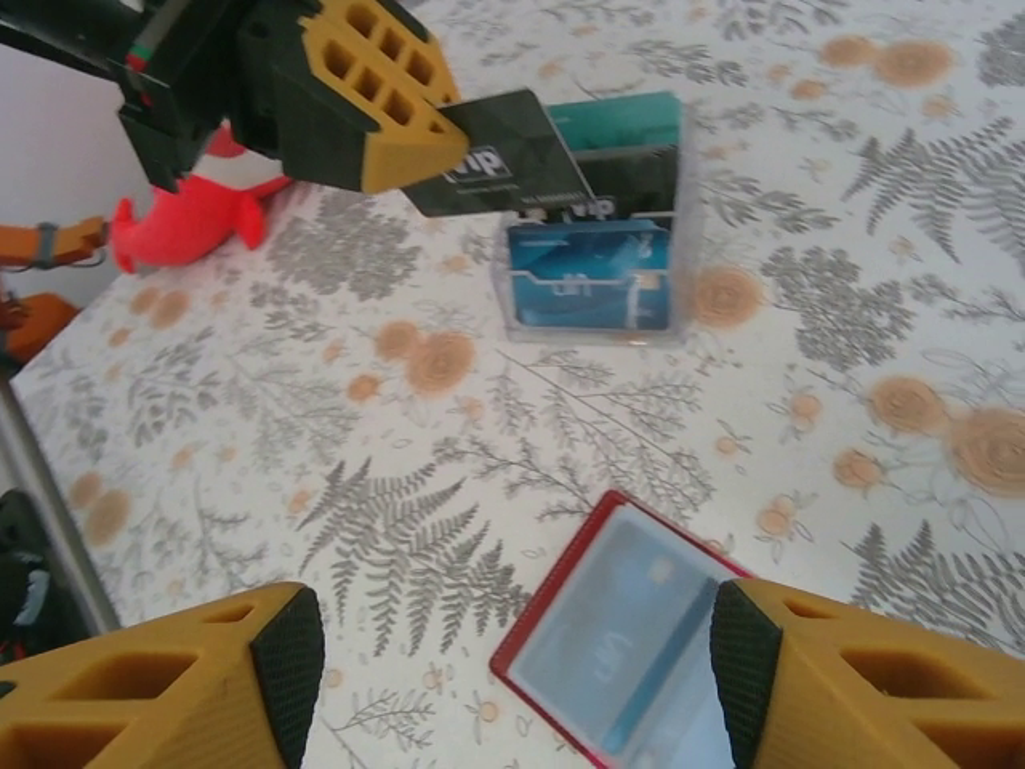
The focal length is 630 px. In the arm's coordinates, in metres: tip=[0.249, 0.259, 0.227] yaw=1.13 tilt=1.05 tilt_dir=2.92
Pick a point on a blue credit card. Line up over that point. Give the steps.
Blue credit card: pixel (617, 648)
Where the gripper would land: (692, 708)
Gap right in the image ≈ -0.029 m
Gap up in the image ≈ 0.025 m
Image right, in the arm's axes = (cos(yaw), sin(yaw)) = (cos(1.13), sin(1.13)) = (0.427, 0.904)
Image up, in the arm's axes = (-sin(yaw), cos(yaw)) = (-0.904, 0.427)
Move = gap right × image right + gap up × image up = -0.029 × (0.427, 0.904) + 0.025 × (-0.904, 0.427) = (-0.035, -0.016) m
Target = tip + move = (0.249, 0.259) + (-0.035, -0.016) = (0.214, 0.243) m
Distance to move = √((-0.035)² + (-0.016)²) = 0.038 m
Lined up already (within 0.02 m)? 0.038 ≥ 0.02, so no
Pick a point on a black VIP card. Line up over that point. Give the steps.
Black VIP card: pixel (518, 167)
Where the gripper would land: (692, 708)
Gap right in the image ≈ -0.020 m
Gap up in the image ≈ 0.170 m
Image right, in the arm's axes = (cos(yaw), sin(yaw)) = (cos(1.13), sin(1.13)) = (0.427, 0.904)
Image up, in the arm's axes = (-sin(yaw), cos(yaw)) = (-0.904, 0.427)
Move = gap right × image right + gap up × image up = -0.020 × (0.427, 0.904) + 0.170 × (-0.904, 0.427) = (-0.162, 0.055) m
Target = tip + move = (0.249, 0.259) + (-0.162, 0.055) = (0.087, 0.314) m
Distance to move = √((-0.162)² + 0.055²) = 0.171 m
Lined up already (within 0.02 m)? 0.171 ≥ 0.02, so no
